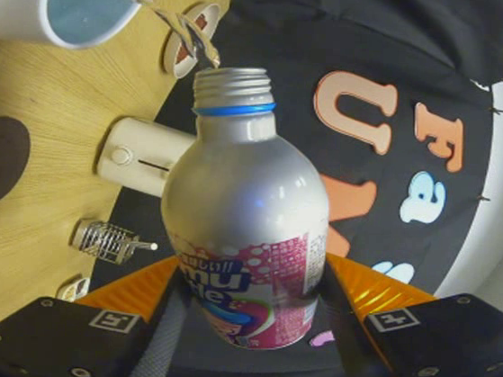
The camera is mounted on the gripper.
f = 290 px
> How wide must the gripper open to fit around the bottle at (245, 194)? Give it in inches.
2.4 inches
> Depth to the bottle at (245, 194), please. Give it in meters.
0.094 meters
